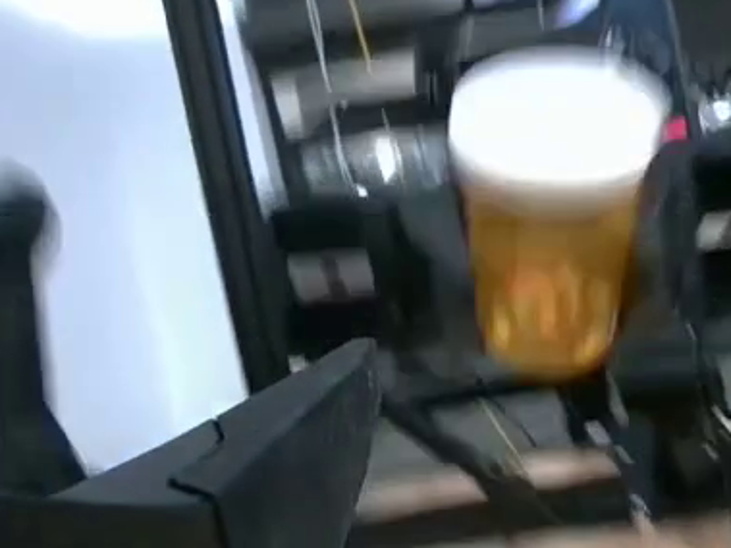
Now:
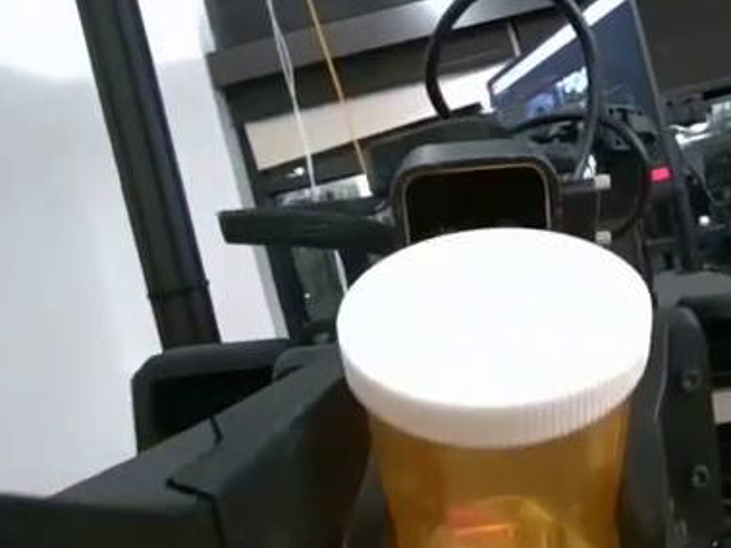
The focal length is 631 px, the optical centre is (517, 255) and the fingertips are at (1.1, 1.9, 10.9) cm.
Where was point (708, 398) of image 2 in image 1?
[702, 216]
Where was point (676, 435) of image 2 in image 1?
[675, 245]
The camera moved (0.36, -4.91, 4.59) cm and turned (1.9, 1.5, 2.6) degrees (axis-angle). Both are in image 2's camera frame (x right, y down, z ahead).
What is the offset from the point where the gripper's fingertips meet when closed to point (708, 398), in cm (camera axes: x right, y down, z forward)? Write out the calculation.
In image 1: (702, 216)
Lens distortion: small
With the camera's turn undone = (702, 216) rotated by (-1.9, -1.5, -2.6) degrees = (682, 229)
Disparity in y = 229 - 398 = -169 px
Pixels from centre = 229 - 255 = -26 px
Depth = (focal length * move down - pixels from centre * move ahead) / disparity = (631 * (-4.91) - (-26) * 4.59) / (-169) = (-3098.21 - (-119.34)) / (-169) = -2978.87 / (-169) = 17.6 cm
Right of the camera = (x - centre x) * depth / focal length = (708 - 517) * 17.6 / 631 = 5.3 cm
Down from the camera = (y - centre y) * depth / focal length = (398 - 255) * 17.6 / 631 = 4.0 cm
Offset = (right, down, depth) - fingertips = (5.3, 4.0, 17.6) - (1.1, 1.9, 10.9) = (4.2, 2.1, 6.7) cm
Is that point where the fingertips would close? no
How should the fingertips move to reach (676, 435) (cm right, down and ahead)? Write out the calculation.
In image 1: (675, 245)
Lens distortion: small
With the camera's turn undone = (675, 245) rotated by (-1.9, -1.5, -2.6) degrees = (657, 259)
Disparity in y = 259 - 435 = -176 px
Pixels from centre = 259 - 255 = 4 px
Depth = (focal length * move down - pixels from centre * move ahead) / disparity = (631 * (-4.91) - 4 * 4.59) / (-176) = (-3098.21 - 18.36) / (-176) = -3116.57 / (-176) = 17.7 cm
Right of the camera = (x - centre x) * depth / focal length = (676 - 517) * 17.7 / 631 = 4.5 cm
Down from the camera = (y - centre y) * depth / focal length = (435 - 255) * 17.7 / 631 = 5.0 cm
Offset = (right, down, depth) - fingertips = (4.5, 5.0, 17.7) - (1.1, 1.9, 10.9) = (3.4, 3.1, 6.8) cm
Is that point where the fingertips would close? no
